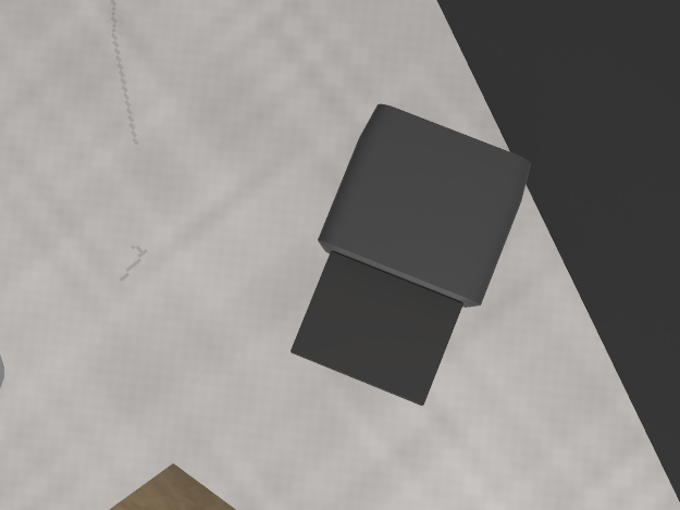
Along the line the hand is pointing, how far ahead of the fingertips does the plug lie?
Answer:
0.9 cm
Along the line the hand is pointing, how far ahead of the fingertips does the spot at pixel 297,9 lie?
Answer:
5.0 cm
Along the line the hand is pointing, how far ahead of the fingertips does the spot at pixel 360,50 lie?
Answer:
4.5 cm
Along the line the hand is pointing, how far ahead of the fingertips does the spot at pixel 670,117 lie?
Answer:
3.6 cm
